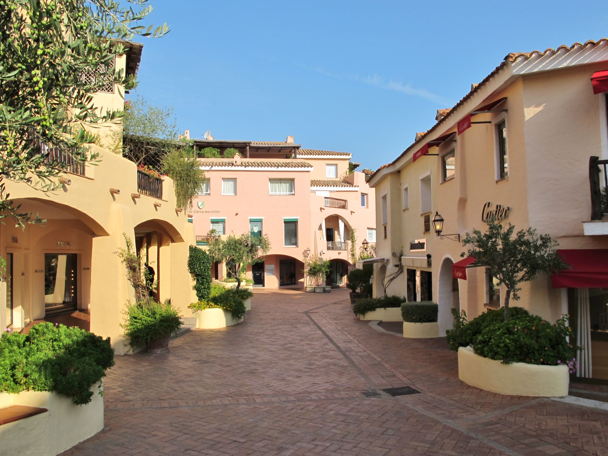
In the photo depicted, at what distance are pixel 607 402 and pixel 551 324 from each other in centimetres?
154

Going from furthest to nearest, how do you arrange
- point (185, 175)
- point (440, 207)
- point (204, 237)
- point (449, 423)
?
point (204, 237), point (185, 175), point (440, 207), point (449, 423)

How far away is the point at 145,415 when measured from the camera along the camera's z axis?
7691 millimetres

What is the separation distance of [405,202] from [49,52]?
15489 mm

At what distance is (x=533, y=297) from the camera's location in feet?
29.8

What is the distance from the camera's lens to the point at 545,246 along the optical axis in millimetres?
8523

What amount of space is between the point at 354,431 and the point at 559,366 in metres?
3.75

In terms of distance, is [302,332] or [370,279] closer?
[302,332]

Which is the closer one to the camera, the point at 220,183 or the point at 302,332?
the point at 302,332

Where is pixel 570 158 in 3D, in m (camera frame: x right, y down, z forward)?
(4.99, -1.30, 8.92)

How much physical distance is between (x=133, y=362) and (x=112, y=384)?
2.06 metres

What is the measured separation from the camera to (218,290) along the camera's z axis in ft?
65.6

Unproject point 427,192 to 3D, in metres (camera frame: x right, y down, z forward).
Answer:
(4.29, -1.25, 16.56)

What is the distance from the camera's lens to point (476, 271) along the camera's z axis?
12.2m

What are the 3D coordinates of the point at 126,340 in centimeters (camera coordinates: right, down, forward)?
(-465, 297, 1249)

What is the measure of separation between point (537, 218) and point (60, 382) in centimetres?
835

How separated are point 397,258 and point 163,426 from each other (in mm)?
13797

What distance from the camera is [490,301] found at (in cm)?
1173

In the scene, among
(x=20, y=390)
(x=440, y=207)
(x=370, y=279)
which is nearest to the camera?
(x=20, y=390)

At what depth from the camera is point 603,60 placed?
8.68 m

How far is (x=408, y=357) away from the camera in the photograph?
11.9m

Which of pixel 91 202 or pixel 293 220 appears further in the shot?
pixel 293 220

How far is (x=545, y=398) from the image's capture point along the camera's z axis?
7.87 m
